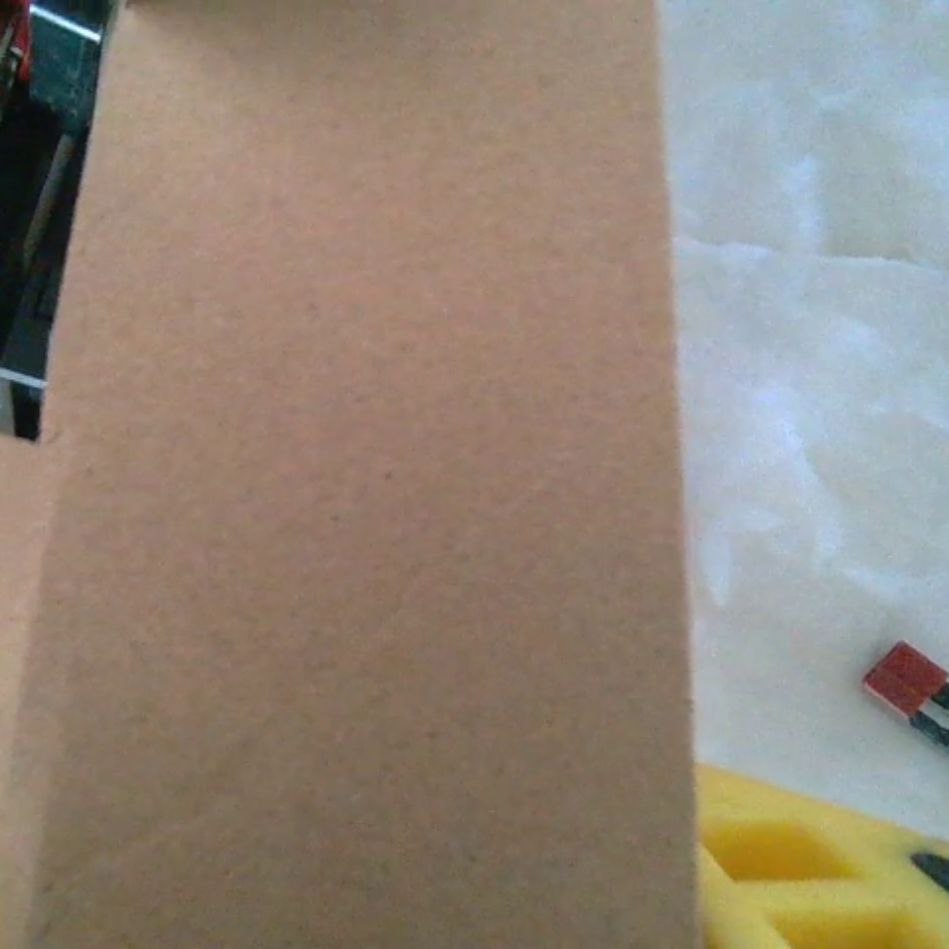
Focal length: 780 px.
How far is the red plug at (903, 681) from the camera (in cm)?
16.9
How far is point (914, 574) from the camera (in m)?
0.178
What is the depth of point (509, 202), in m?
0.064
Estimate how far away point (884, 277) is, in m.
0.187
